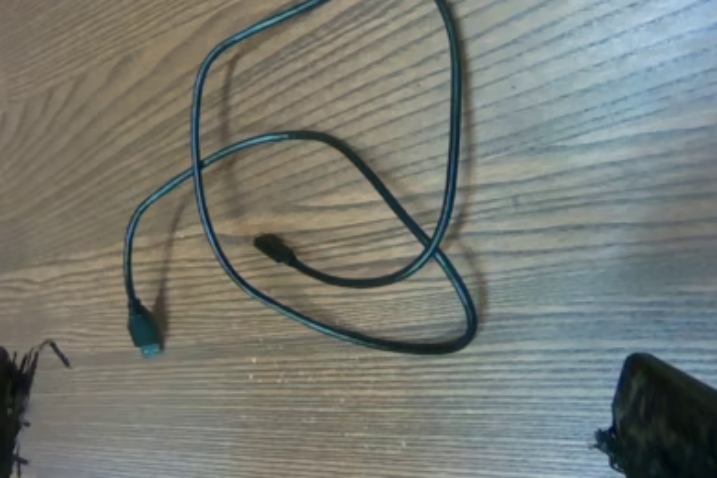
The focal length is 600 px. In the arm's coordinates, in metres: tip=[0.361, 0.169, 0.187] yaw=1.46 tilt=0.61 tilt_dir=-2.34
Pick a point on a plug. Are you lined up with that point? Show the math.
Plug: pixel (142, 324)
Where the gripper would land if it went straight down: (541, 214)
Offset right in the image ≈ -0.236 m
Offset up in the image ≈ -0.088 m
Image right, in the arm's axes = (cos(yaw), sin(yaw)) = (cos(1.46), sin(1.46)) = (0.111, 0.994)
Image up, in the arm's axes = (-sin(yaw), cos(yaw)) = (-0.994, 0.111)
Move = offset right · image right + offset up · image up = -0.236 · (0.111, 0.994) + (-0.088) · (-0.994, 0.111) = (0.061, -0.244) m
Goal = tip + move = (0.361, 0.169) + (0.061, -0.244) = (0.422, -0.075) m
Distance to move = √(0.061² + (-0.244)²) = 0.252 m
Lined up (within 0.02 m)? 0.252 ≥ 0.02, so no
